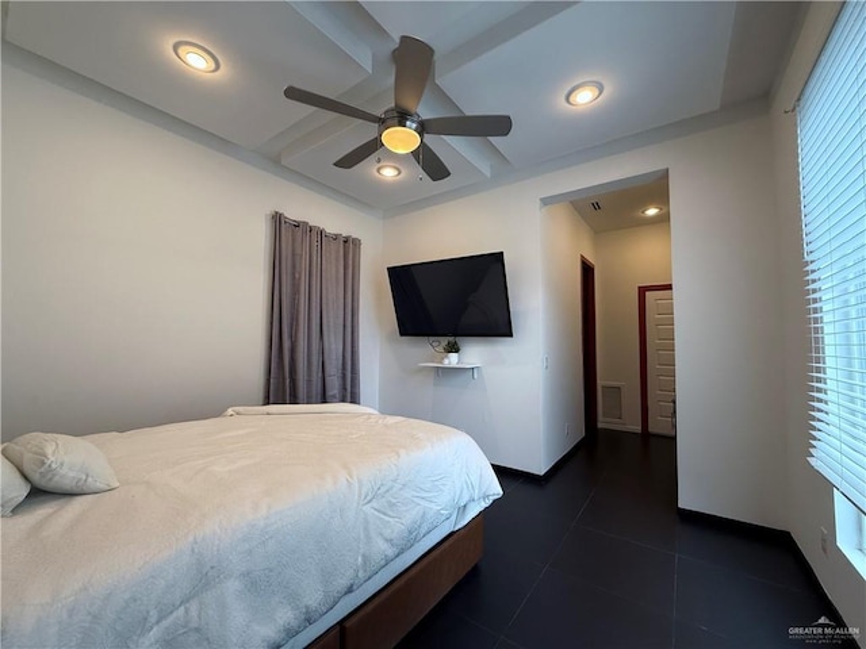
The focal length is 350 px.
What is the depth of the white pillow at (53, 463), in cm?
109.2
